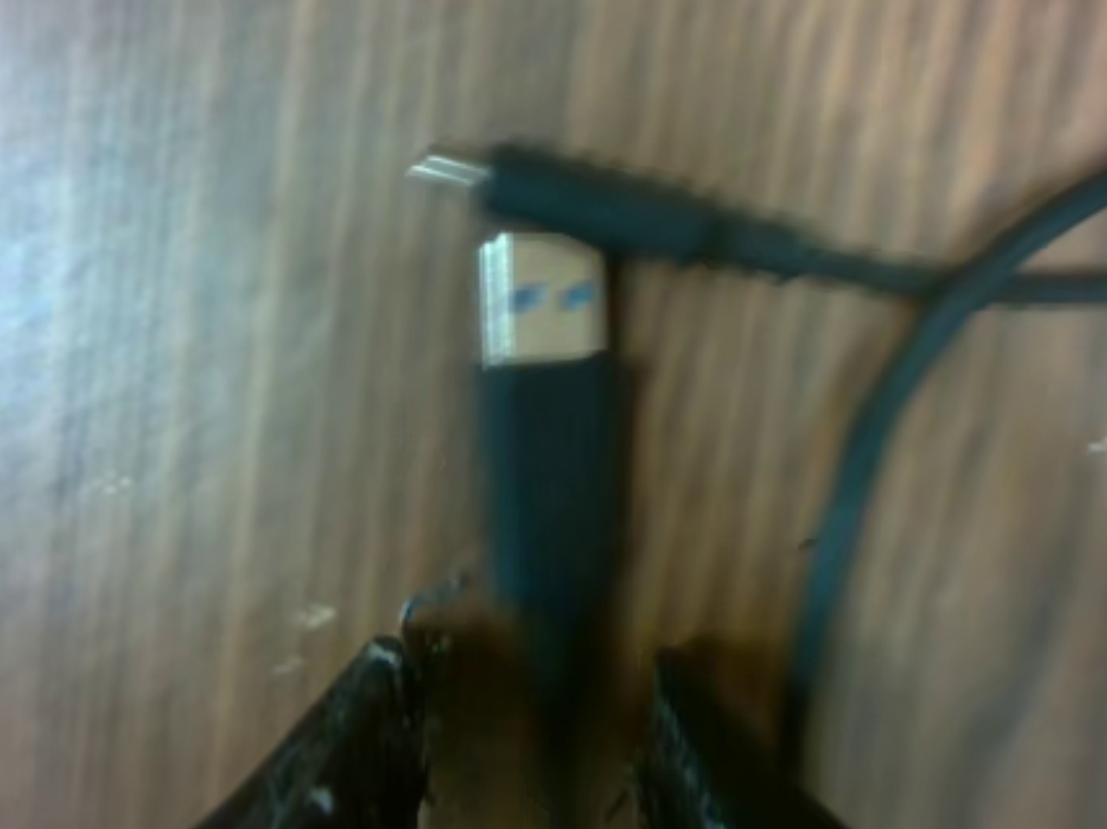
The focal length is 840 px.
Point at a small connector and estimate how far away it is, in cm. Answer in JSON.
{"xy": [540, 268], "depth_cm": 9.2}
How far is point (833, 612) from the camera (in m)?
0.101
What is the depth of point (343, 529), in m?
0.098
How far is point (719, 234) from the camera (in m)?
0.095
